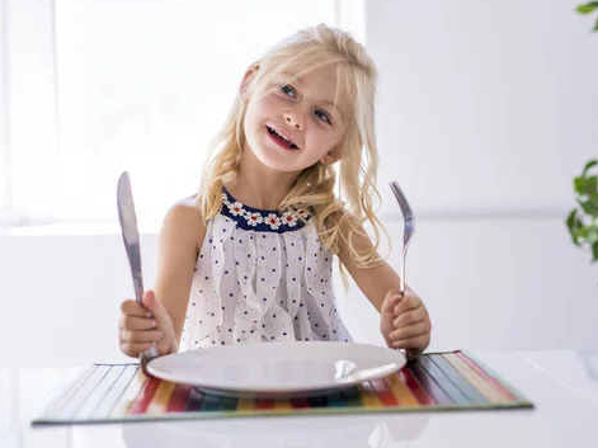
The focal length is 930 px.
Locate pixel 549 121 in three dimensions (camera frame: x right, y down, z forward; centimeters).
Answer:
(67, -27, 250)

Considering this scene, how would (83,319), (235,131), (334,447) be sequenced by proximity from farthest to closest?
(83,319)
(235,131)
(334,447)

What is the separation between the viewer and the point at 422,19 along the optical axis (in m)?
2.46

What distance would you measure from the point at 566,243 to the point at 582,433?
1843mm

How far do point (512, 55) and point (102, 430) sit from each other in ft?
6.52

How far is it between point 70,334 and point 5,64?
34.0 inches

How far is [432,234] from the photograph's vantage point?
246 cm

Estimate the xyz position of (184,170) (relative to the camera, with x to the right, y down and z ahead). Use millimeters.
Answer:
(-346, -162, 2798)

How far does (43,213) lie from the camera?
276 centimetres

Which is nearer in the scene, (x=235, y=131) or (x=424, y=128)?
(x=235, y=131)

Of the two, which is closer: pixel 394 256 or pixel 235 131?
pixel 235 131

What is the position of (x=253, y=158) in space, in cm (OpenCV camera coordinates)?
(-8, -12, 163)

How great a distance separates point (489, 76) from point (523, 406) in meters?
1.81

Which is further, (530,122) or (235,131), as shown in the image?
(530,122)

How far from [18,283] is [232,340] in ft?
3.65

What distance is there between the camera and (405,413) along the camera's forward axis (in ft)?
2.51

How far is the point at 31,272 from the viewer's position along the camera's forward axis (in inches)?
95.9

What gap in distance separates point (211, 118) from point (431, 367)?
1941 mm

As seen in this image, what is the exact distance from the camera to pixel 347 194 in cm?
168

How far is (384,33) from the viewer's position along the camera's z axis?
8.06 feet

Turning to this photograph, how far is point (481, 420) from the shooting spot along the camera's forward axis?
29.3 inches

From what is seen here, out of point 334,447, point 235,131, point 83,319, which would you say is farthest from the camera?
point 83,319

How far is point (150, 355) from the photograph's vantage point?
103 centimetres
